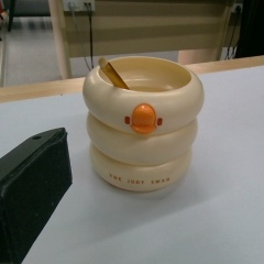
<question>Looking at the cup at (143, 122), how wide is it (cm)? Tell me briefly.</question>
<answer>Around 9.6 centimetres across.</answer>
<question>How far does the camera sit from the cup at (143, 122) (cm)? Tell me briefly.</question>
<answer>The camera is 16.7 centimetres from the cup at (143, 122).</answer>
